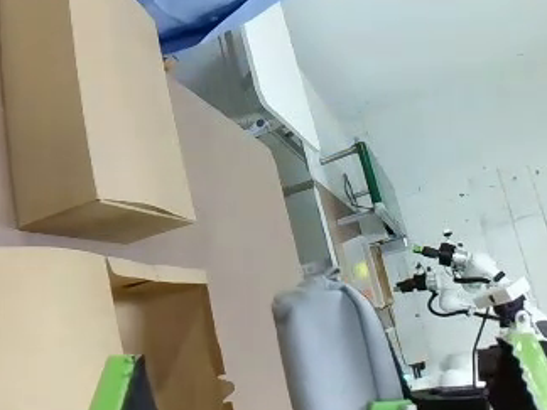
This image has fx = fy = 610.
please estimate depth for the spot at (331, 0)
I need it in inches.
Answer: 107.7 in
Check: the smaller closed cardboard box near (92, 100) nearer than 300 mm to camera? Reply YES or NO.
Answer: NO
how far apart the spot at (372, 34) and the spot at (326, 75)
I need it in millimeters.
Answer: 382 mm
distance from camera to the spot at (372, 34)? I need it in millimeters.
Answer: 3070 mm
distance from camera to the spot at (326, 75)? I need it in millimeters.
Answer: 3339 mm
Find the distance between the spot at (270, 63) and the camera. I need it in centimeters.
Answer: 163.1 cm
